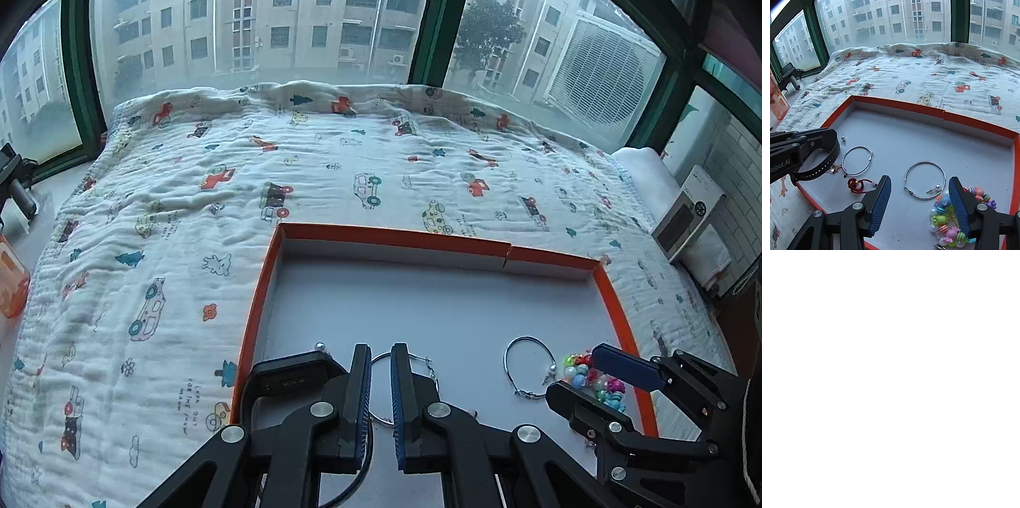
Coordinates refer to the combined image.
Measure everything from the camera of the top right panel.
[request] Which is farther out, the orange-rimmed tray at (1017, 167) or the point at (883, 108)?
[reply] My answer is the point at (883, 108).
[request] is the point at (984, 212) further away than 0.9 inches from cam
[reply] yes
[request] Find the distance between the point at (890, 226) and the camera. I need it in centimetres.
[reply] It's about 12.9 centimetres away.
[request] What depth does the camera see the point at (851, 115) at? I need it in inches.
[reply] It's roughly 11.0 inches from the lens.
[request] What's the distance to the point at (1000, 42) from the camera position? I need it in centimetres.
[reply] That's 31.0 centimetres.
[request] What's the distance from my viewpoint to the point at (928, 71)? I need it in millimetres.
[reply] Maybe 345 millimetres.
